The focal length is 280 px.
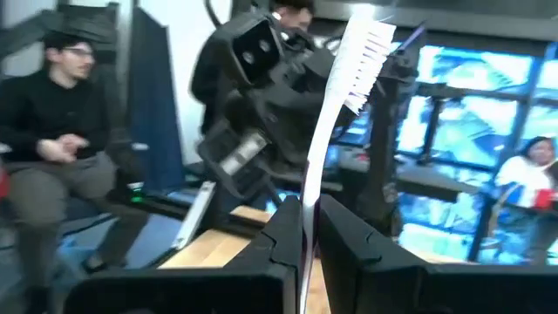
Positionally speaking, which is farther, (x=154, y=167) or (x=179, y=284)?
(x=154, y=167)

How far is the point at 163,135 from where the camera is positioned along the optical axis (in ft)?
9.060

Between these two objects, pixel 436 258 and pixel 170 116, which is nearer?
pixel 436 258

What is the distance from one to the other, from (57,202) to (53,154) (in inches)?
8.68

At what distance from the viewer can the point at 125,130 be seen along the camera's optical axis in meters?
0.663

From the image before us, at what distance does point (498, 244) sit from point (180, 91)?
3.387 m

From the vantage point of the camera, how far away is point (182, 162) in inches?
124.73

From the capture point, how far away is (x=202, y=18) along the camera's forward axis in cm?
278.4

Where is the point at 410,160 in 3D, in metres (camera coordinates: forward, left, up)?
(1.344, -0.600, -0.019)

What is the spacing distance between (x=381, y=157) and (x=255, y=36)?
0.358m

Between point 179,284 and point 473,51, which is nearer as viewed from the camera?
point 179,284

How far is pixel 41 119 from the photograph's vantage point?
1275mm

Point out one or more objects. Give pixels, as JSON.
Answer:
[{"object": "white toothbrush", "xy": [336, 113]}]

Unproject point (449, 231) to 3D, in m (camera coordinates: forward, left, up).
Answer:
(2.796, -1.647, -0.746)

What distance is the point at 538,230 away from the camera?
2.196 meters

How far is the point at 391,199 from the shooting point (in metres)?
0.527

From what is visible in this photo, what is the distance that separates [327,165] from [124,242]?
1.099 meters

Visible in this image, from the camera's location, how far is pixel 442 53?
3028 mm
